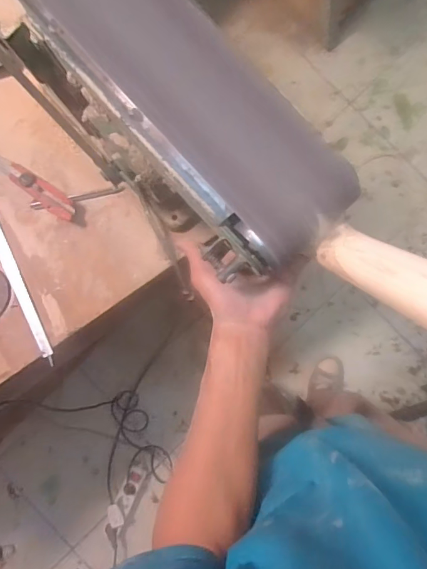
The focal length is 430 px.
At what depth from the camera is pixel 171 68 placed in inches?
15.34

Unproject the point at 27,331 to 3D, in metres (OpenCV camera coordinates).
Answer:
(-0.280, 0.071, 0.644)

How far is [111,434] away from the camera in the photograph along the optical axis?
132.7cm

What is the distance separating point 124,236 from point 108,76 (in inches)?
11.51

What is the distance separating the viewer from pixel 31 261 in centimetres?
65.6

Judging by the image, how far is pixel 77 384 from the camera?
1.28 m

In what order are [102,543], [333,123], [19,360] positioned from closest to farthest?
1. [19,360]
2. [102,543]
3. [333,123]

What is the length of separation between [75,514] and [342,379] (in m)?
0.94

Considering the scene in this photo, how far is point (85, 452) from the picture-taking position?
4.363ft

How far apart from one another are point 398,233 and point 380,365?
416mm

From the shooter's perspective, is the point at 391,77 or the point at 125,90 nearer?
the point at 125,90

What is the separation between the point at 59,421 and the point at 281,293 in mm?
1080

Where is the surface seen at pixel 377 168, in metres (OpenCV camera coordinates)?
(0.524, -0.370, 1.373)

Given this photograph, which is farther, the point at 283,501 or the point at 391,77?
the point at 391,77

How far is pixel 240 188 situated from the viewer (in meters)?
0.38

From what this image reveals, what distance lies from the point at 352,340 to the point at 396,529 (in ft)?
3.56

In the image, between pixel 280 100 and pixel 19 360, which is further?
pixel 19 360

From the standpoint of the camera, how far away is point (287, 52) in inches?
53.92

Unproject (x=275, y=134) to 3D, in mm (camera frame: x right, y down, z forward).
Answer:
(54, -130, 376)

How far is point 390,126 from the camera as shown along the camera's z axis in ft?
4.49

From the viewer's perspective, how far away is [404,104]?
1364 millimetres

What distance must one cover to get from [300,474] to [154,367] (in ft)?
3.10

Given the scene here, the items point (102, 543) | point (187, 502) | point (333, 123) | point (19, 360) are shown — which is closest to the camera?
point (187, 502)
